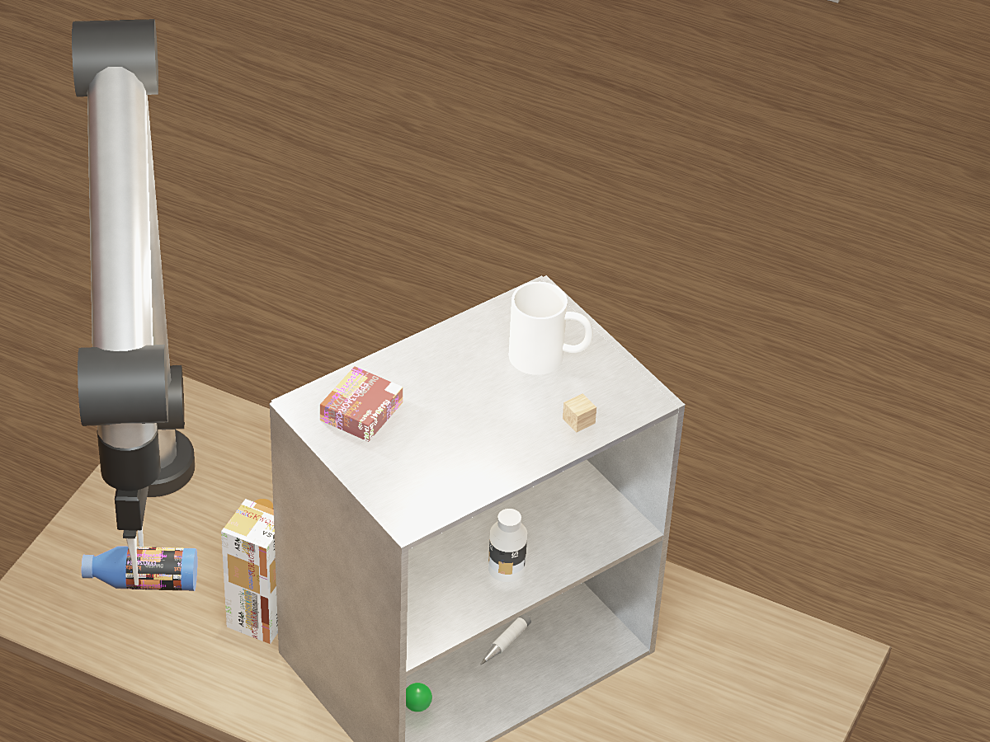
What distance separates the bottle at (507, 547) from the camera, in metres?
3.29 metres
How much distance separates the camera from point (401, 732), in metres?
3.30 metres
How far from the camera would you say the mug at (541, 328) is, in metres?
3.21 metres
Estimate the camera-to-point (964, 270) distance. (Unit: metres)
5.21 metres
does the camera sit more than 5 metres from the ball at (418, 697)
no
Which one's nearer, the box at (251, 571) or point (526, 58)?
the box at (251, 571)
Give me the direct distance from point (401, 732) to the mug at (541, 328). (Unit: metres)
0.56 metres
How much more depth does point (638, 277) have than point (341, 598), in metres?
1.89 metres
